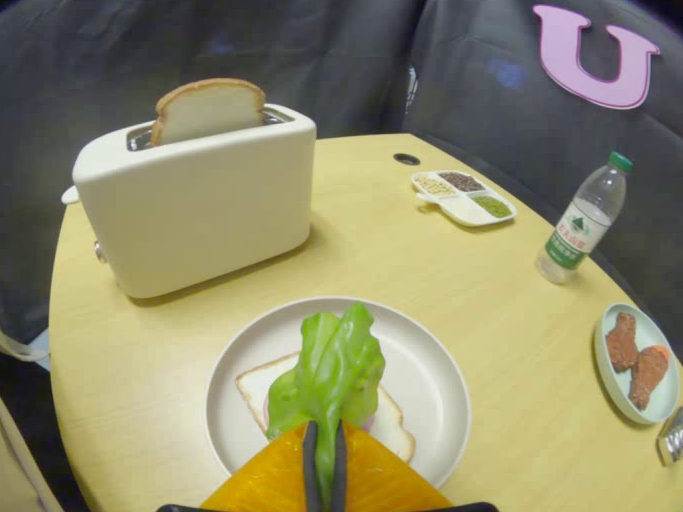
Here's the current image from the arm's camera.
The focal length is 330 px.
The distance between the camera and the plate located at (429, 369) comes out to ten inches.
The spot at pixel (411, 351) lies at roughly eleven inches from the camera.
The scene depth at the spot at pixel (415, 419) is nine inches.
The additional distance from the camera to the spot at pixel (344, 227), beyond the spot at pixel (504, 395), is six inches.
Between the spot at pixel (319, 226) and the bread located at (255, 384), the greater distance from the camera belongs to the spot at pixel (319, 226).
